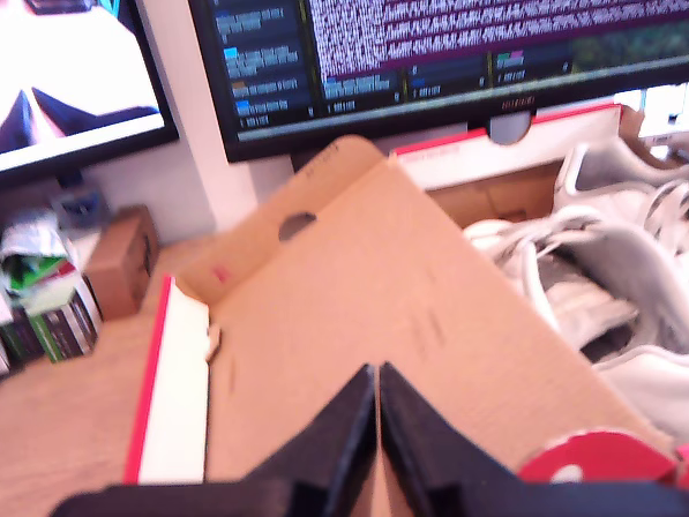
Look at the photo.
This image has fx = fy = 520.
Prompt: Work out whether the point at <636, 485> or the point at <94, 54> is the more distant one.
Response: point at <94, 54>

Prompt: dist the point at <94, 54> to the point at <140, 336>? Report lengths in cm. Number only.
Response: 24.6

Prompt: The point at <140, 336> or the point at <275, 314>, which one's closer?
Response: point at <275, 314>

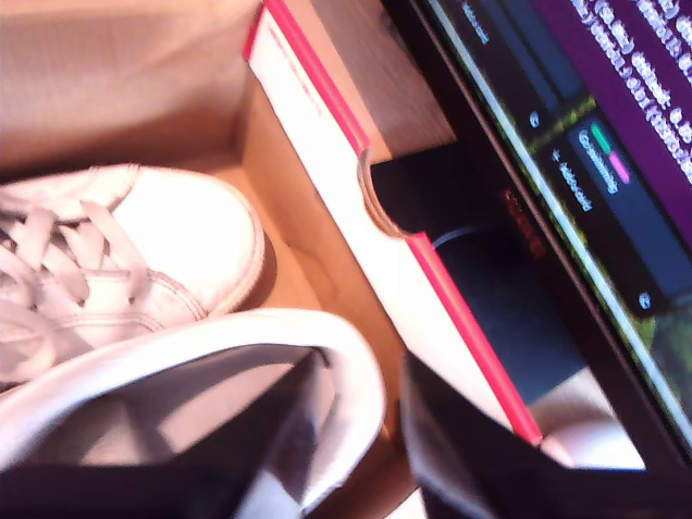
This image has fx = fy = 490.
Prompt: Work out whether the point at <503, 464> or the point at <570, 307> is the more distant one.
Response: point at <570, 307>

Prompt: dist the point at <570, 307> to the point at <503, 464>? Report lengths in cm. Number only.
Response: 14.4

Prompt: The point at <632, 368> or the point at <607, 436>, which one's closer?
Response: point at <632, 368>

